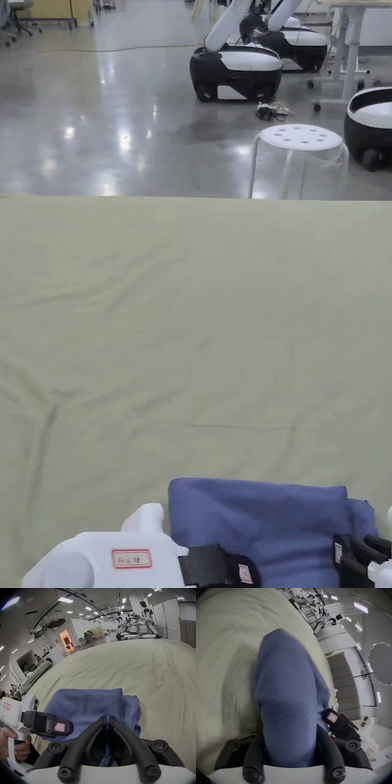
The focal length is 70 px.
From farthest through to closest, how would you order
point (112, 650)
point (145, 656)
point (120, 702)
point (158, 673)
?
point (112, 650)
point (145, 656)
point (158, 673)
point (120, 702)

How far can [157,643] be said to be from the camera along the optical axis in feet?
1.429

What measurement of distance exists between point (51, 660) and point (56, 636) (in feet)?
20.630

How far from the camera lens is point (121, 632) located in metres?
2.990

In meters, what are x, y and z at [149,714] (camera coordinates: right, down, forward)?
(0.109, 0.061, 0.120)

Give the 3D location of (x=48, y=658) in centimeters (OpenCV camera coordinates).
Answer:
(-185.6, -99.5, 218.2)

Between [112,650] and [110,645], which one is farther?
[110,645]

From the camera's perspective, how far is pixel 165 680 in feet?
0.515

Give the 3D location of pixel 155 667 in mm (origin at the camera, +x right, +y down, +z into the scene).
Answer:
(217, -71, 214)

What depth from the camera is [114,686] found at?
0.724ft

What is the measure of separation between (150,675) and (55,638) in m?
8.750

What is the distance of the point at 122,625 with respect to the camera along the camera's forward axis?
255.1cm

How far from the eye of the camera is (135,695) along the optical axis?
0.166 m

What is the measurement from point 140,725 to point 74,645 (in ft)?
26.332

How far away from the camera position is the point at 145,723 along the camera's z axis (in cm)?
11.1

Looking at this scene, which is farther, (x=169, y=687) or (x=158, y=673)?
(x=158, y=673)

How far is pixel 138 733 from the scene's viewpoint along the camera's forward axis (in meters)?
0.098

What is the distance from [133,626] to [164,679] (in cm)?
540.3

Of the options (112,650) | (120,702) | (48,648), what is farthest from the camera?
(48,648)

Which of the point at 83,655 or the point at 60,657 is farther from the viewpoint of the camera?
the point at 60,657

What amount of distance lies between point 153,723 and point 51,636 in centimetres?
860.1

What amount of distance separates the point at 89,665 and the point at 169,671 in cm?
39.2

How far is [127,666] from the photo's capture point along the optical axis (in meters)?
0.275
